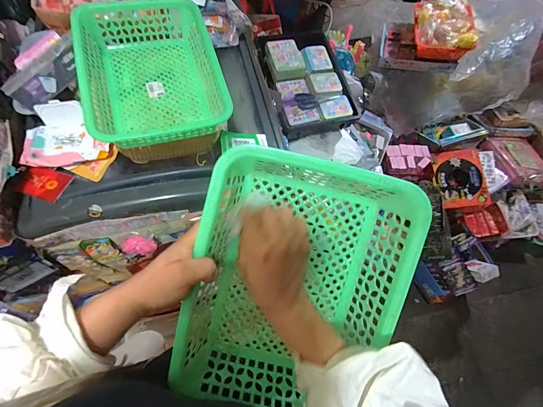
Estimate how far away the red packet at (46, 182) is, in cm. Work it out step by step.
Endpoints: (16, 174), (65, 190)
Physical size ≈ 10.1 cm
Size in the image = sqrt((65 - 16)^2 + (190 - 174)^2) = 52 px
Focal length ≈ 300 px
Distance from the camera = focal length * physical size / size in the image = 300 * 10.1 / 52 = 58.3 cm
